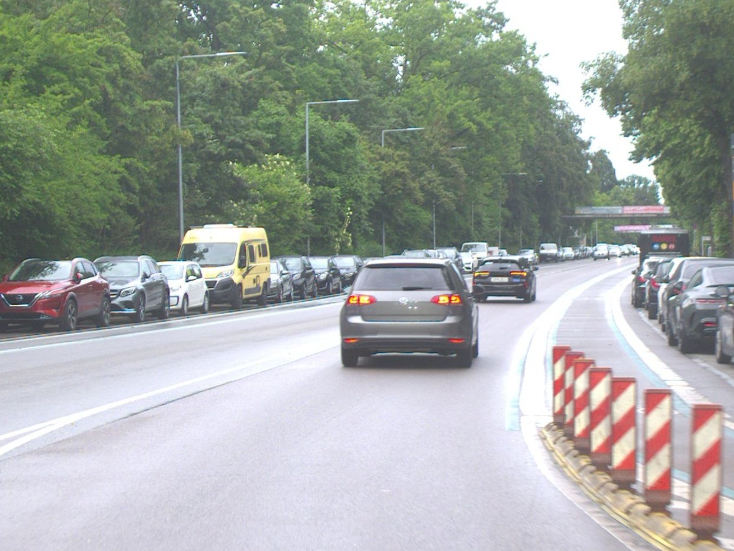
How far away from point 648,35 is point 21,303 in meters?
29.6

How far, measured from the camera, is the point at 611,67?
2570 inches

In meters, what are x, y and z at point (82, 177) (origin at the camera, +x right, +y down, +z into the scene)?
(-7.38, -2.54, 52.02)

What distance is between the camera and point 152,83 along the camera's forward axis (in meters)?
62.7

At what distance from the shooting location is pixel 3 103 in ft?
156

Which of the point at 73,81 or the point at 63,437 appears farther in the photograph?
the point at 73,81

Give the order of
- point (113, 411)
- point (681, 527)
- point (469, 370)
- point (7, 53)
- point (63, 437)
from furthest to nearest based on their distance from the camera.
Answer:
point (7, 53) > point (469, 370) > point (113, 411) > point (63, 437) > point (681, 527)

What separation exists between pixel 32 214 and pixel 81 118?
316 centimetres

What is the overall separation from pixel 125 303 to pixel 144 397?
26520mm

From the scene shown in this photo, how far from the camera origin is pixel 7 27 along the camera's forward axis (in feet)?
183

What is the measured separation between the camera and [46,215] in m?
53.3

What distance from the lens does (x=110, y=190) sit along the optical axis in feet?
174

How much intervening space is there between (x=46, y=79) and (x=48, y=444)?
41.5m

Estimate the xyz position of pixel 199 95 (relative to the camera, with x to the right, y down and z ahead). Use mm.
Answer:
(-6129, -6522, 73301)

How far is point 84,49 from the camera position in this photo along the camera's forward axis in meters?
55.9

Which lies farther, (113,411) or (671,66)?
(671,66)

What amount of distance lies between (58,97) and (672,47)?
2267cm

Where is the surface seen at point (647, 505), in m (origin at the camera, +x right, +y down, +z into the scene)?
(1.52, 1.24, 10.95)

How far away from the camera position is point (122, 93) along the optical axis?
61179mm

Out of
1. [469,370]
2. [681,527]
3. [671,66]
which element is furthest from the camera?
[671,66]

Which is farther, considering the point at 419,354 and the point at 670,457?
the point at 419,354

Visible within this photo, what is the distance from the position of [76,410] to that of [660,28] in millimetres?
49790

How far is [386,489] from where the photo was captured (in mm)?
12610
